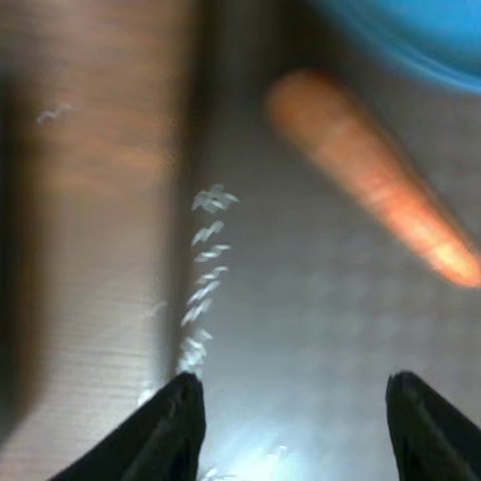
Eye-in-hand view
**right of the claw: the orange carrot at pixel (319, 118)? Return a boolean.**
true

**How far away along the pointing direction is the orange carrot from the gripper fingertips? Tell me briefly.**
Around 12 centimeters forward.

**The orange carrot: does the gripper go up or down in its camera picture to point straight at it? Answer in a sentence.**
Move up in the image.

